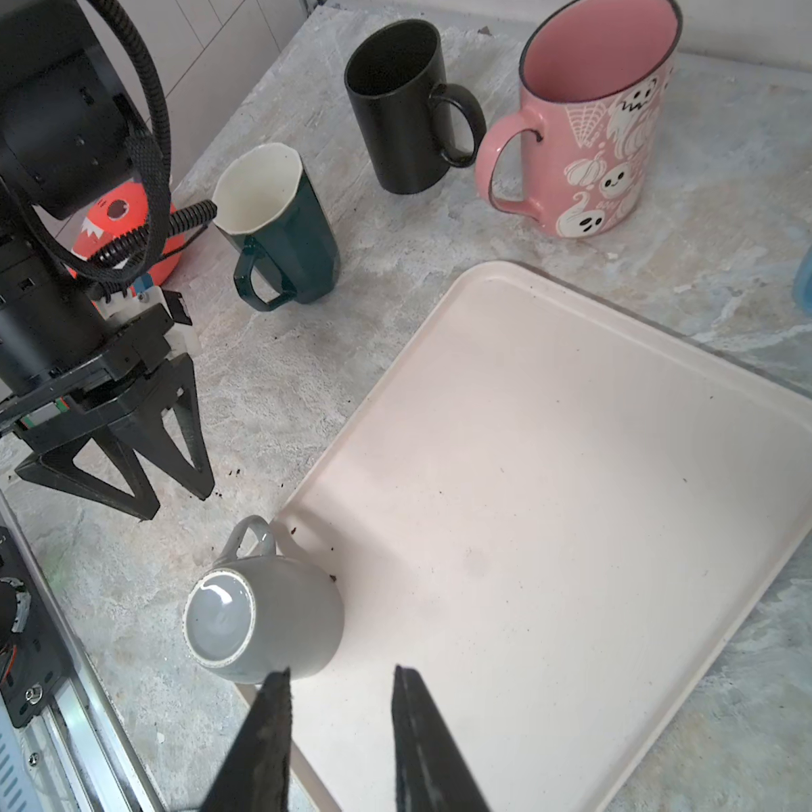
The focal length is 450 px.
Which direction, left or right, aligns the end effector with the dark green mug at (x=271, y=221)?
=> Left.
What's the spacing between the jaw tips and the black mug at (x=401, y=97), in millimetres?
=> About 414 millimetres.
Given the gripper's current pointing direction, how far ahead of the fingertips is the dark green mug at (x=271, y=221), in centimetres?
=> About 32 centimetres.
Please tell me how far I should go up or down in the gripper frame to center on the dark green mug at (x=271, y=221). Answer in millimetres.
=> 65 millimetres up.
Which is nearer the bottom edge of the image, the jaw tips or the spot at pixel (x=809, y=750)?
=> The spot at pixel (x=809, y=750).
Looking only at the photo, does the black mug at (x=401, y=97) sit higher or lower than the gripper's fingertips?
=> Higher.
